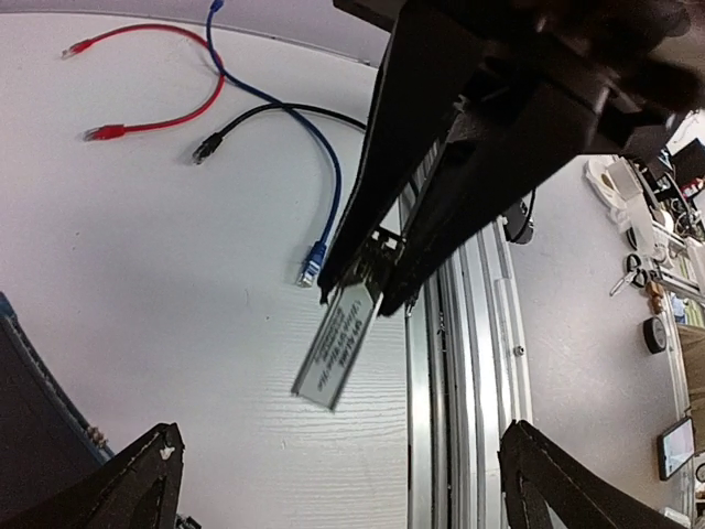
quick check: point [534, 248] or point [221, 222] closer to cam? Tell me briefly.
Answer: Pretty sure it's point [221, 222].
From where this photo was taken, how far away is point [293, 227]? Roughly is fine. Tell me briefly.
Answer: Somewhere near 35 centimetres.
Depth reading at point [577, 219]? Roughly is fine. Tell me briefly.
Answer: Maybe 52 centimetres.
Next: point [326, 38] or point [513, 379], which is closer to the camera? Tell me briefly.
Answer: Going with point [513, 379].
Please report the distance between the lens and point [163, 101]. Roughly is fine. Tell me briefly.
Answer: Around 36 centimetres.
